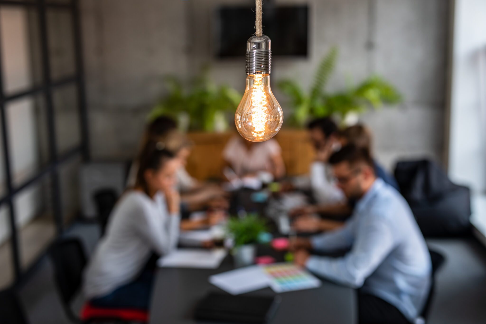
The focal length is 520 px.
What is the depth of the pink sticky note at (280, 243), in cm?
352.5
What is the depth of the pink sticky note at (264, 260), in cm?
324.0
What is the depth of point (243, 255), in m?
3.17
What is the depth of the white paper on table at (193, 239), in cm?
361.7
